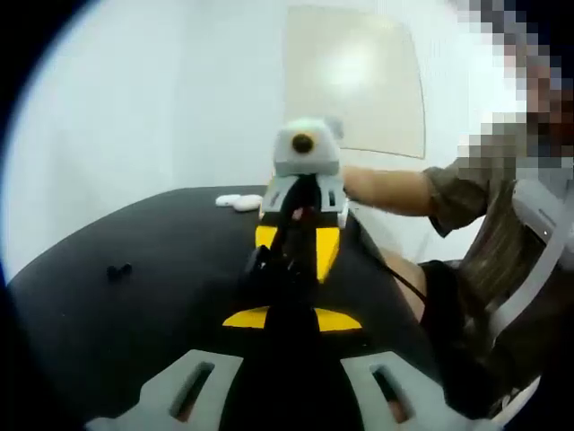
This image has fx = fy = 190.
<question>What is the depth value of the spot at (388, 313), in inches? No need to be exact. Use a full sentence.</question>
<answer>The picture puts the spot at (388, 313) at a depth of 5 inches.</answer>
<question>Report the depth value at the spot at (249, 86). (in inches) No need to be exact. Use a full sentence.</question>
<answer>From where the picture was taken, the spot at (249, 86) is about 22 inches away.</answer>
<question>Could you estimate how far the spot at (198, 129) is from the camera, in inches? No need to be exact. Use a full sentence.</question>
<answer>The picture puts the spot at (198, 129) at a depth of 25 inches.</answer>
<question>Now find how far the spot at (249, 86) is from the spot at (388, 313). (in inches) No need to be exact. Use a full sentence.</question>
<answer>The segment joining the spot at (388, 313) and the spot at (249, 86) has a length of 30 inches.</answer>
<question>So how far is the spot at (433, 208) from the spot at (237, 298), in inches? No need to be exact. Use a full sentence.</question>
<answer>As the crow flies, the spot at (433, 208) to the spot at (237, 298) is 13 inches.</answer>
